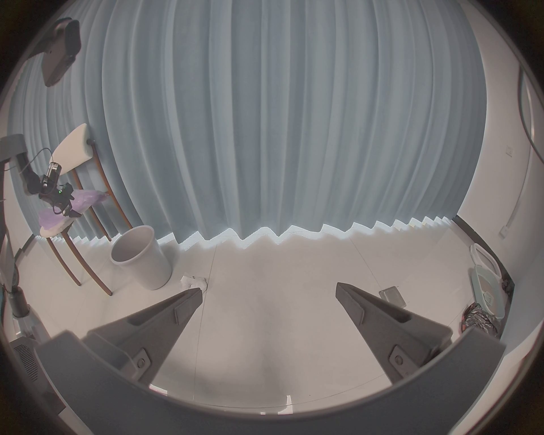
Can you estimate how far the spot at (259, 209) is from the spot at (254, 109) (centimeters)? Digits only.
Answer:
45.6
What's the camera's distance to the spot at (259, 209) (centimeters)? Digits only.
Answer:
74.9
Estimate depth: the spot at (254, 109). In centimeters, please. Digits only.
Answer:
46.0
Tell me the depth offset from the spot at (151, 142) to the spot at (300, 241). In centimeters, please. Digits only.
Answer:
33.0
